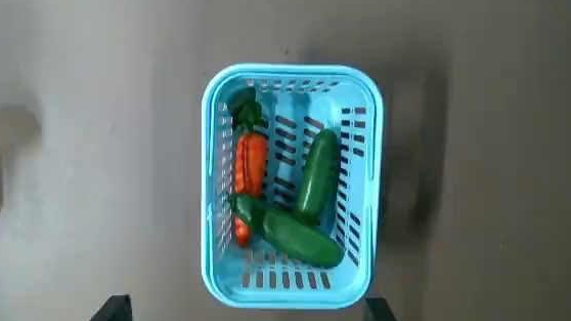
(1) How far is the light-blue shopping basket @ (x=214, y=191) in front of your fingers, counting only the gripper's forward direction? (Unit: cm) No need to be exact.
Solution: 29 cm
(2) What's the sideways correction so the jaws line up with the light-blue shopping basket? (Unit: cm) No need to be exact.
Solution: 6 cm left
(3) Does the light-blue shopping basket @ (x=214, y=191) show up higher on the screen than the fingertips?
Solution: yes
